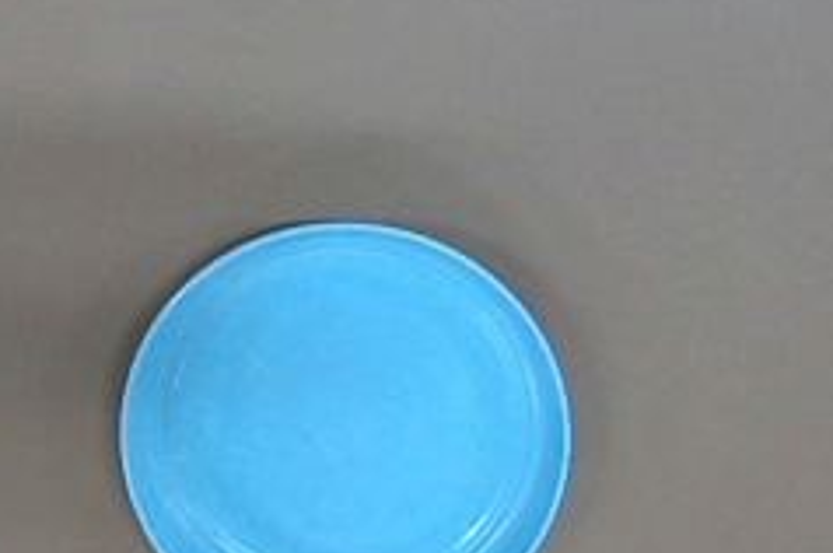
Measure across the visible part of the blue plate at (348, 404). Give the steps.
Physical size ≈ 19.6 cm
Edge pixels: (124, 437), (568, 437)
Size in the image = 568 - 124 = 444 px
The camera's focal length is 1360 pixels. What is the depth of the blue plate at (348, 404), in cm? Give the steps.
Distance = focal length · physical size / size in the image = 1360 · 19.6 / 444 = 60.0 cm
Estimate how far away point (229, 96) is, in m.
0.597
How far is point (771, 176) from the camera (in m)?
0.593
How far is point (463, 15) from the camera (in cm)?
58.8
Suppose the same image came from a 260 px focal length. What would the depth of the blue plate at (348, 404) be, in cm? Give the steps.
Distance = focal length · physical size / size in the image = 260 · 19.6 / 444 = 11.5 cm
